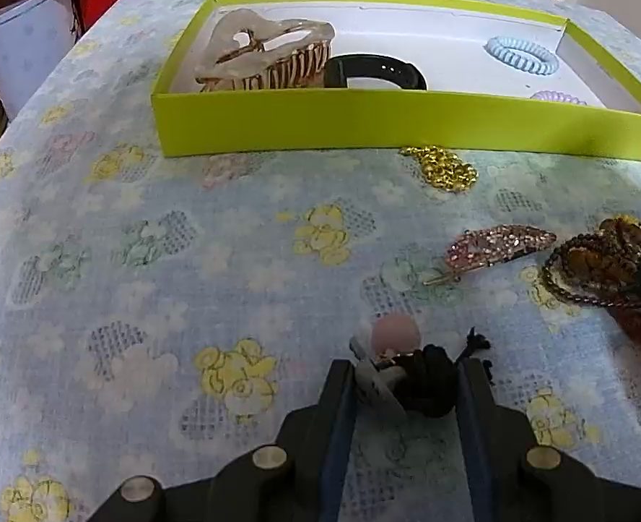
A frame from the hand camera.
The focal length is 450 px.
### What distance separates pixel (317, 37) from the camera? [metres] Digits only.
0.211

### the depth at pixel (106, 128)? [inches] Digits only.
8.6

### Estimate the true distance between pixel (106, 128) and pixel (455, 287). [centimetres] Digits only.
19.9

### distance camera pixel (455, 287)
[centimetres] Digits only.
15.2

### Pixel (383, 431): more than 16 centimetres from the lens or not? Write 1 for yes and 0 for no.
0

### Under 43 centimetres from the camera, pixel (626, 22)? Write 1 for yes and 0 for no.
0

